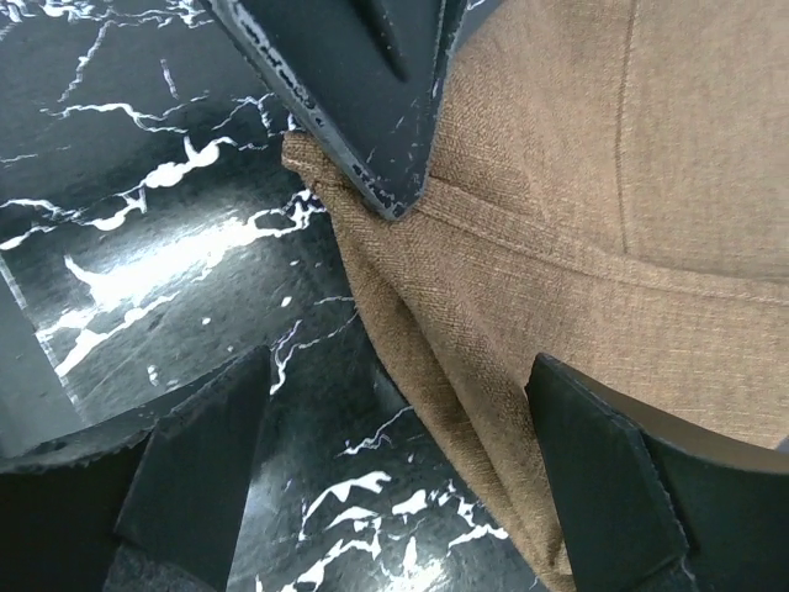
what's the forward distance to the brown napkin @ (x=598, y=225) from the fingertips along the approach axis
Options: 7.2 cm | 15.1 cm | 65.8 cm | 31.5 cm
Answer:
7.2 cm
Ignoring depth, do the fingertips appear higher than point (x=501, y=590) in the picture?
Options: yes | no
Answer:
yes
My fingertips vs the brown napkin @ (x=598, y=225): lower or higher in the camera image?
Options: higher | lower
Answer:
lower
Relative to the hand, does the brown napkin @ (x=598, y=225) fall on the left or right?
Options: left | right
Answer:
right
